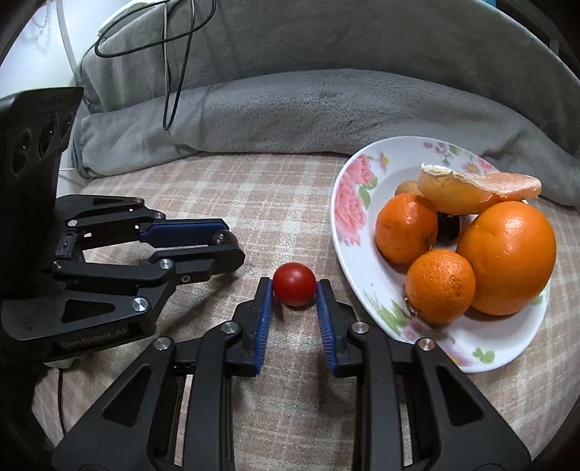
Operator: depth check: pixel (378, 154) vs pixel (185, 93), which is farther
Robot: pixel (185, 93)
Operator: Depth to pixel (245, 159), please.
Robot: 21.3 cm
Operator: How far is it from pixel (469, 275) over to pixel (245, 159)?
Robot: 20.7 cm
